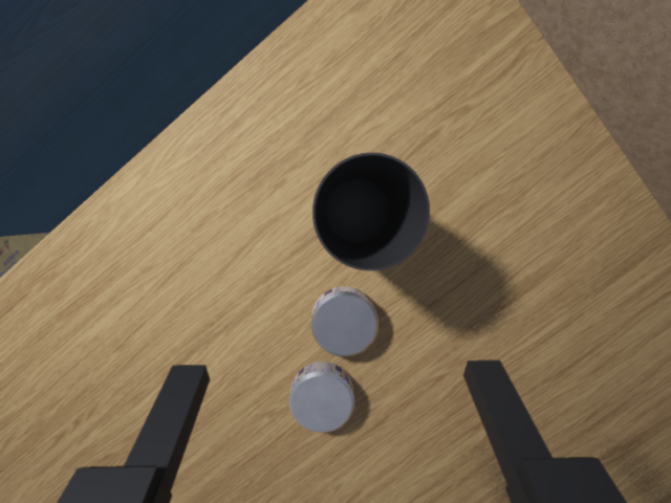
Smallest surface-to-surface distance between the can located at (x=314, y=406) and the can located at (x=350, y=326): 2.3 centimeters
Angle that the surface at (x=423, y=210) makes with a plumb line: 2°
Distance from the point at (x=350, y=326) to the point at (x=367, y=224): 12.9 centimeters
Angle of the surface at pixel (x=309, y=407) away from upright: 90°
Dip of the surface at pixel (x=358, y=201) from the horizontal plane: 0°
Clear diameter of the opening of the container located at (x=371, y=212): 8.9 centimeters
